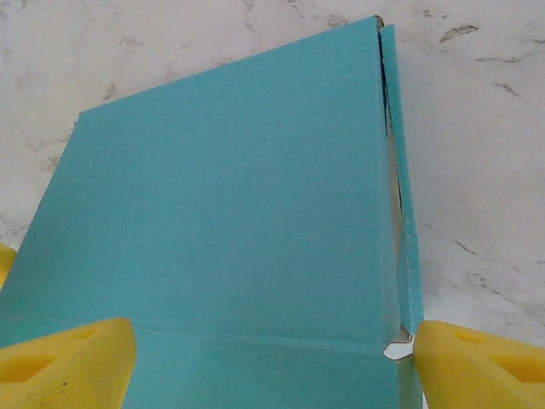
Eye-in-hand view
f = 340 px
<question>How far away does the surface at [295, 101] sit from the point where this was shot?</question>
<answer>Around 137 millimetres.</answer>
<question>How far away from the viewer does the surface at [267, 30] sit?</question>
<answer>Around 190 millimetres.</answer>
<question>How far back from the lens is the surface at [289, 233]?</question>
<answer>Around 116 millimetres.</answer>
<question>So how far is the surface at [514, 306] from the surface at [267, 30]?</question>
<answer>Around 185 millimetres.</answer>
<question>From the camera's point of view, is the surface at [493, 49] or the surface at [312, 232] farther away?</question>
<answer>The surface at [493, 49].</answer>
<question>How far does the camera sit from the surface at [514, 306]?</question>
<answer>Around 143 millimetres.</answer>
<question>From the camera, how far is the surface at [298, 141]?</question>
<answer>Around 129 millimetres.</answer>
